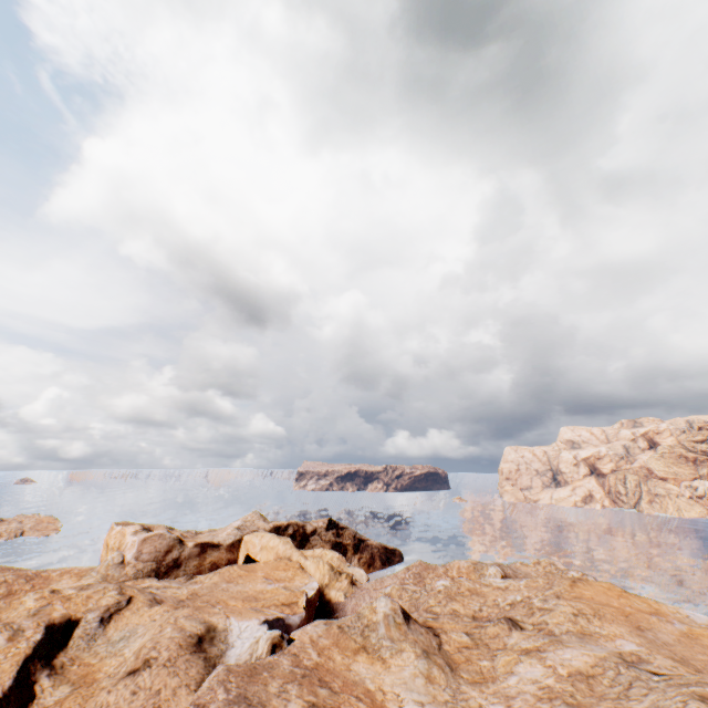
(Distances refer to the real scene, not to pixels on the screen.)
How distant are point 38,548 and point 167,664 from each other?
8925 centimetres

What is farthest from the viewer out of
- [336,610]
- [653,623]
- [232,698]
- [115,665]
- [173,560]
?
[173,560]

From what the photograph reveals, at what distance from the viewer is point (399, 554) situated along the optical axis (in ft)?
247

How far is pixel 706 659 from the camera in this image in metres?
20.7

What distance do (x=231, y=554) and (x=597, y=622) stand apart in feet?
153

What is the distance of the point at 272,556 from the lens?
48.7 m

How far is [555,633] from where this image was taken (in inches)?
928

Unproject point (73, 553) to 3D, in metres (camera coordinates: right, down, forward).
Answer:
(-59.71, 42.52, 75.38)

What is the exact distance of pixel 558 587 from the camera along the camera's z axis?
29359mm

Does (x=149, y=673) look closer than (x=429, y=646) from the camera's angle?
Yes

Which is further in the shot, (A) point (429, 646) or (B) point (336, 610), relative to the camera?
(B) point (336, 610)

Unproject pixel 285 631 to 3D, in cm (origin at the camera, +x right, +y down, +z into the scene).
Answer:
(-489, 1993, 2545)

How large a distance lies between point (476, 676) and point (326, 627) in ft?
30.6

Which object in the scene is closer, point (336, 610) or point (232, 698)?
point (232, 698)

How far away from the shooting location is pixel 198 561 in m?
49.5

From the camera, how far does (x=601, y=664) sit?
1928 centimetres

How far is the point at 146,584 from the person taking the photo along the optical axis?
37.2 m

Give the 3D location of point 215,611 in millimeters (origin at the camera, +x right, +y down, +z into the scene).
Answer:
(-9584, 17755, 24438)

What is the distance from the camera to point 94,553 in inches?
2975

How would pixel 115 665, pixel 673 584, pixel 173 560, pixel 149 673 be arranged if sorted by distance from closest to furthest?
pixel 149 673 → pixel 115 665 → pixel 173 560 → pixel 673 584

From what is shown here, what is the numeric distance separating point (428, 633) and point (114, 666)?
19.5m

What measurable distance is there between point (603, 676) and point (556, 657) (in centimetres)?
229

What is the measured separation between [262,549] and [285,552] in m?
4.27
